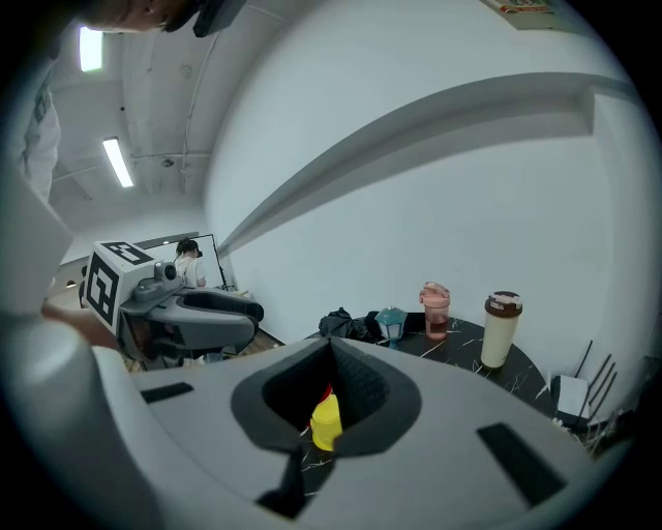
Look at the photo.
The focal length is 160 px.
[INFO] camera distance pixel (233, 262) minus pixel (393, 196) (centimeters): 184
[INFO] range to pixel (214, 293) (centimeters): 17
[INFO] camera range to pixel (451, 273) (centimeters): 51
